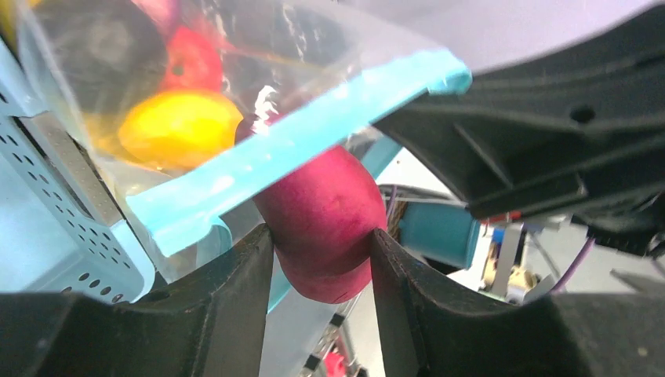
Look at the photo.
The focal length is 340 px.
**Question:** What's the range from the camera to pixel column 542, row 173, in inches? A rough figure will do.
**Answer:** The camera is 6 in from pixel column 542, row 173.

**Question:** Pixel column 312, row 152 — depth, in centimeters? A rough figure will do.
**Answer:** I'd say 9 cm.

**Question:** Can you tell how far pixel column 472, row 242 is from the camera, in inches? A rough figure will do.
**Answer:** It's roughly 49 in from the lens.

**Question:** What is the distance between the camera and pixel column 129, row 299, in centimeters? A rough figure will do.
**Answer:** Its depth is about 26 cm.

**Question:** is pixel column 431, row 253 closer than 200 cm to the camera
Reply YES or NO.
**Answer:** YES

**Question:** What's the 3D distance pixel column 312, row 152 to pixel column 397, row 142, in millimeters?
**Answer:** It's about 74 mm.

